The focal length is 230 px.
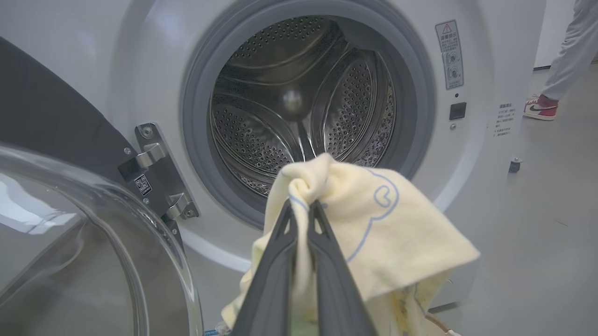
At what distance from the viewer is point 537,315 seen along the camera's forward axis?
0.47 meters

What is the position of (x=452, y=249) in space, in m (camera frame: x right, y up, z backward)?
(0.072, -0.032, -0.105)

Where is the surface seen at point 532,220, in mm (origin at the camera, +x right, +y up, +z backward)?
(757, -127, -702)

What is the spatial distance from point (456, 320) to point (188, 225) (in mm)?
602

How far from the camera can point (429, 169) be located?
0.35 m

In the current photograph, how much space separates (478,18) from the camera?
0.25 m

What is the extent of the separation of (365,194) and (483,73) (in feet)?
1.01

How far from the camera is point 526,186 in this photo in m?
0.85

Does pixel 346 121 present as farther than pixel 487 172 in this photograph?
Yes

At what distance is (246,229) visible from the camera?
36.8cm

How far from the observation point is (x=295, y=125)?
0.64m

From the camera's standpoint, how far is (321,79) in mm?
594

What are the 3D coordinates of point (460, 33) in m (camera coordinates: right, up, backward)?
(0.197, 0.180, -0.264)

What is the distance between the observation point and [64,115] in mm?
179

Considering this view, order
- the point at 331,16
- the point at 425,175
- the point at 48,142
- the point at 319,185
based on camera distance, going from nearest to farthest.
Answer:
the point at 319,185, the point at 48,142, the point at 331,16, the point at 425,175

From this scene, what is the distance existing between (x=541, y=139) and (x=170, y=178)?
169.9 cm

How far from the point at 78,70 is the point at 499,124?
528 mm

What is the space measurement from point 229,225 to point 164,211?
104 mm

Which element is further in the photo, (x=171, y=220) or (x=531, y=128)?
(x=531, y=128)

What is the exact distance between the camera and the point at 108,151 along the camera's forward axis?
216 millimetres

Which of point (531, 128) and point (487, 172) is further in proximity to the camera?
point (531, 128)

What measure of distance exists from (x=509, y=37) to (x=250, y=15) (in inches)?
12.08

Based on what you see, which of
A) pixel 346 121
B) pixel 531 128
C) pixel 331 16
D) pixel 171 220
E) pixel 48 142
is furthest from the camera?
pixel 531 128
